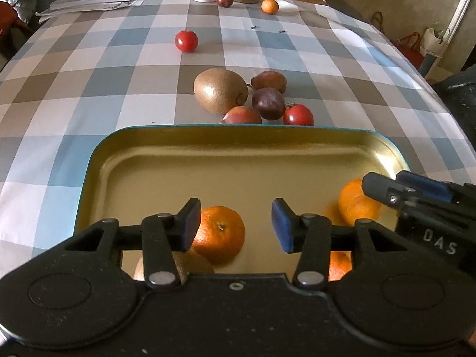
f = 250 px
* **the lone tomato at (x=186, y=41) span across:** 3.5 centimeters
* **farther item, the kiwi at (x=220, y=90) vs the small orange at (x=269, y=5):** the small orange
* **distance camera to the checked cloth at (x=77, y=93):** 28.0 centimeters
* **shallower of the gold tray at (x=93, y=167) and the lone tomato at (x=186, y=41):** the gold tray
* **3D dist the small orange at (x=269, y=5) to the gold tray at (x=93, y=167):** 48.7 centimeters
